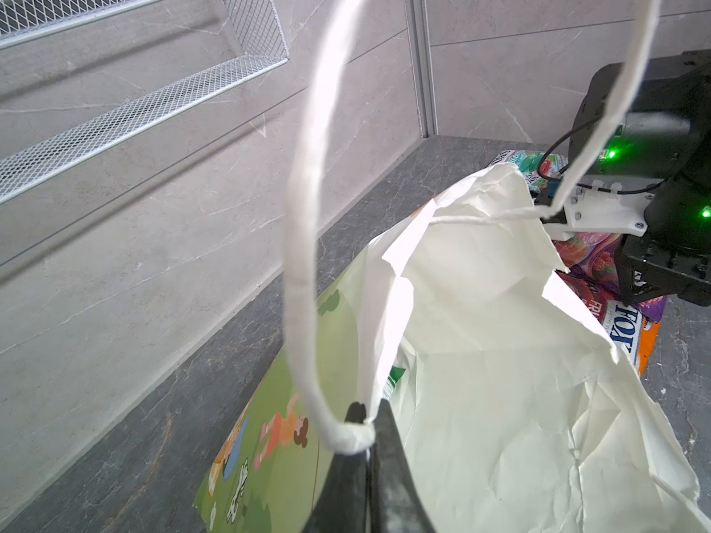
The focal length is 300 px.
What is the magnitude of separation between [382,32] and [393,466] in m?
0.736

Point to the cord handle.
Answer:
(299,259)

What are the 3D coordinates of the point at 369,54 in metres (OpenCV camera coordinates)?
(0.029, -0.410, 0.595)

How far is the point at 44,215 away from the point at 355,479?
457 mm

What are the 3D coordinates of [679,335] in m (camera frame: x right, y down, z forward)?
(0.341, 0.068, 0.298)

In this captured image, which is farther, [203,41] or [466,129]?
[466,129]

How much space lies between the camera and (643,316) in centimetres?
30.6

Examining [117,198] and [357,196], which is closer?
[117,198]

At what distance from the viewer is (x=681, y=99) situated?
17.4 centimetres

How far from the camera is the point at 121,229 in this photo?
401 mm

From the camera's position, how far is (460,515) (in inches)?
9.27

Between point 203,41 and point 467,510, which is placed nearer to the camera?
point 467,510

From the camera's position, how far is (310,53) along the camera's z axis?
0.507 metres

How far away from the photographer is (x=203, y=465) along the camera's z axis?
0.361m

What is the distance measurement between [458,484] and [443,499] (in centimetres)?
1.7

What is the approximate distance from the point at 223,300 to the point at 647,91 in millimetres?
565

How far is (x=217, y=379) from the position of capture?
0.437 metres

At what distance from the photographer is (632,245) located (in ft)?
0.789
